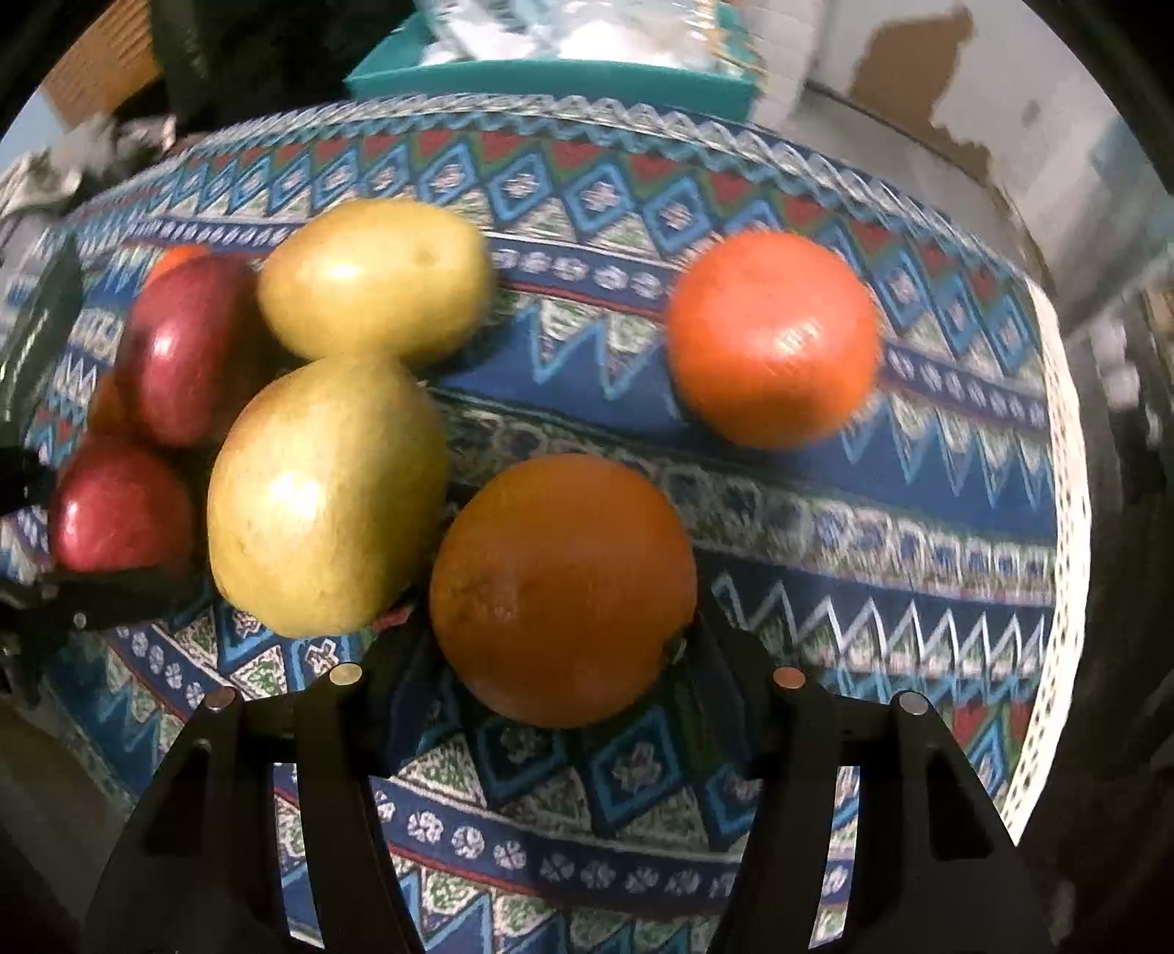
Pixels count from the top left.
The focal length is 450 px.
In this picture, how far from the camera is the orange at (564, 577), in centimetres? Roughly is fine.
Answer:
8 cm
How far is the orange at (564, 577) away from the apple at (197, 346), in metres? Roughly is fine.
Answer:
0.13 m
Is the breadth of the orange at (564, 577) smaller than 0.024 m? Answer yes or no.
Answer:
No
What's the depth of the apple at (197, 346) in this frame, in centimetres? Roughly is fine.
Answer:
10 cm
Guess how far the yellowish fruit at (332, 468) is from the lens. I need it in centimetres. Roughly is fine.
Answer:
8 cm
